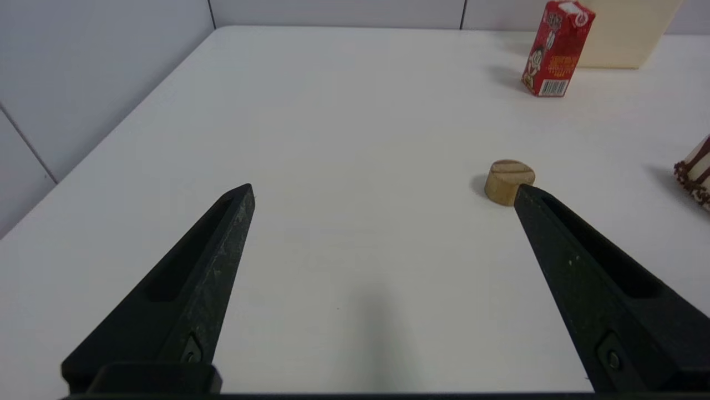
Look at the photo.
### Is the spot at pixel (x=103, y=171) more in the foreground than the carton at (x=627, y=34)? Yes or no?
yes

### how far away is the spot at pixel (x=131, y=183) from the camera in this shot
284 mm

### Give the depth of the spot at pixel (x=333, y=56) relative to the camera.
477 mm

### I want the depth gap: how far behind the spot at pixel (x=551, y=271) is the spot at pixel (x=275, y=241)?
137 mm

### Quick check: how far is the carton at (x=627, y=34) from the spot at pixel (x=103, y=171)?
579 mm

### How far does the spot at pixel (x=68, y=174) lie from the point of view of this shot?
291 mm

